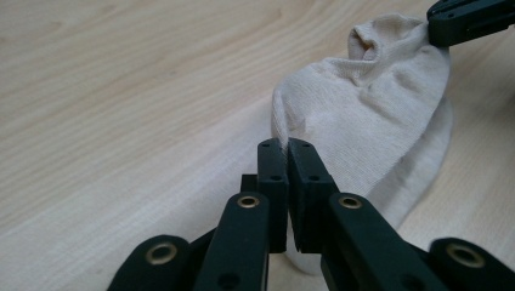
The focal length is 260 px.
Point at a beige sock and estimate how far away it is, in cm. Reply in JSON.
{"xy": [356, 104], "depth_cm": 16.2}
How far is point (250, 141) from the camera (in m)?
0.181
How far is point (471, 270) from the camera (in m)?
0.052
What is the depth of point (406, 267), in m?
0.050
